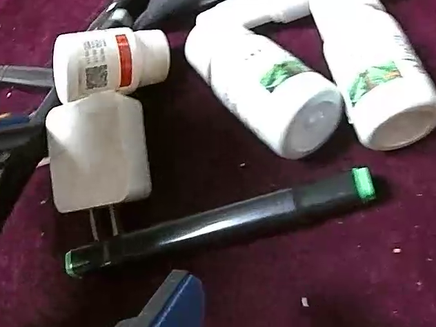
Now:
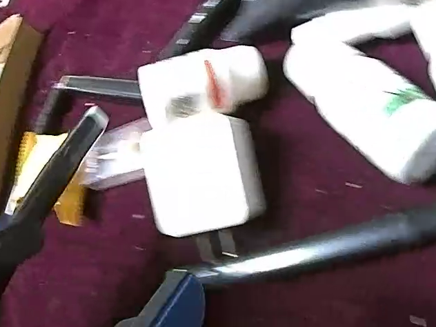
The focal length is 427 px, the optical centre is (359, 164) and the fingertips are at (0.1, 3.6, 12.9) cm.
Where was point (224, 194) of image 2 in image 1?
[114, 171]
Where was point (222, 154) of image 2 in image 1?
[113, 131]
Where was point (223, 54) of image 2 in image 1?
[123, 34]
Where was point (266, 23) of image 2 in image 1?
[171, 10]
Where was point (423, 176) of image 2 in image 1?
[305, 151]
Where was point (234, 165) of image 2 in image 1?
[124, 143]
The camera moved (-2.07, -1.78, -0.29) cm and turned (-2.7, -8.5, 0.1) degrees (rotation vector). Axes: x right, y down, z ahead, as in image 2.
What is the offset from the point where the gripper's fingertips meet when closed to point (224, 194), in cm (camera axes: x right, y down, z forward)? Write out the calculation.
Match in image 1: (114, 171)
Lens distortion: noticeable, but triangulation still works here
Corrected for the turn = (114, 171) rotated by (2.7, 8.5, -0.1) degrees = (192, 151)
Shift in y = 151 - 194 = -43 px
Pixels from centre = 151 - 164 = -13 px
Depth = (focal length * move down - pixels from centre * move ahead) / shift = (427 * (-1.78) - (-13) * (-0.29)) / (-43) = (-760.06 - 3.77) / (-43) = -763.83 / (-43) = 17.8 cm
Right of the camera ~ -5.8 cm
Down from the camera ~ 1.3 cm
From the fingertips = (right, down, depth) - fingertips = (-5.8, 1.3, 17.8) - (0.1, 3.6, 12.9) = (-5.9, -2.3, 4.9) cm
Would the fingertips close on that exact spot? no
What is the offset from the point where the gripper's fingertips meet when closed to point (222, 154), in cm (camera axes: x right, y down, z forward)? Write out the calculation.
Match in image 1: (113, 131)
Lens distortion: too large to triangulate
Depth ~ 18.0 cm
Right of the camera ~ -6.0 cm
Down from the camera ~ -0.4 cm
From the fingertips = (right, down, depth) - fingertips = (-6.0, -0.4, 18.0) - (0.1, 3.6, 12.9) = (-6.1, -4.0, 5.1) cm
Would the fingertips close on that exact spot? no
